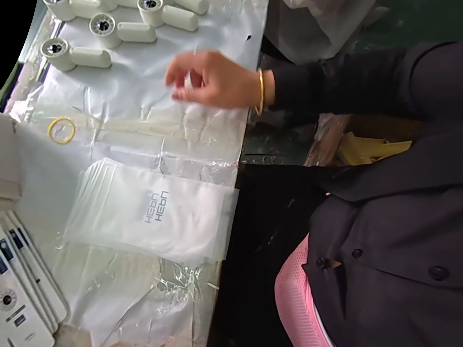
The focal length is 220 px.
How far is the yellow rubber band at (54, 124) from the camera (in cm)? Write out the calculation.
Edge pixels: (47, 130), (75, 130)
Real size ≈ 5.1 cm
Size in pixels = 75 − 47 = 28 px
Depth = focal length × real size / size in pixels = 220 × 5.1 / 28 = 40.1 cm
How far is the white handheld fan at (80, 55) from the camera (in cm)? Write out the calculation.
Edge pixels: (40, 46), (110, 66)
Real size ≈ 13.3 cm
Size in pixels = √((110 − 40)² + (66 − 46)²) = 73 px
Depth = focal length × real size / size in pixels = 220 × 13.3 / 73 = 40.1 cm
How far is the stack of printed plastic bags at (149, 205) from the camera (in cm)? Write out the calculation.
Edge pixels: (76, 195), (230, 228)
Real size ≈ 25.1 cm
Size in pixels = √((230 − 76)² + (228 − 195)²) = 157 px
Depth = focal length × real size / size in pixels = 220 × 25.1 / 157 = 35.2 cm
